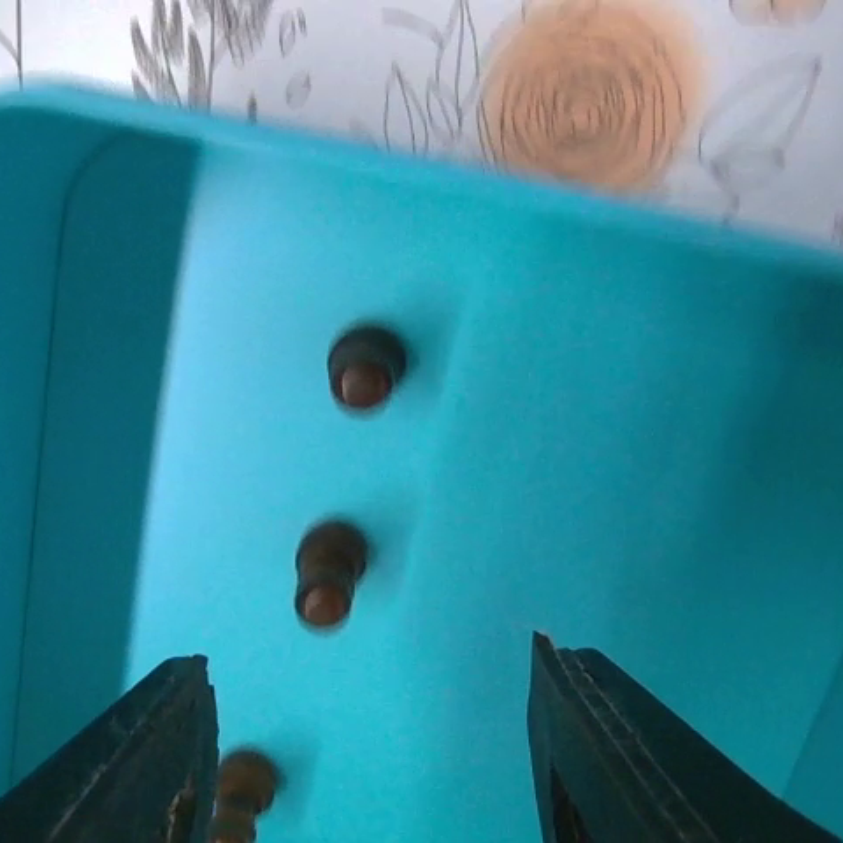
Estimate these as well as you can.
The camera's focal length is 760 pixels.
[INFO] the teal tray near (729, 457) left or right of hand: right
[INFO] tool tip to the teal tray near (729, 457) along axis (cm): 6.9
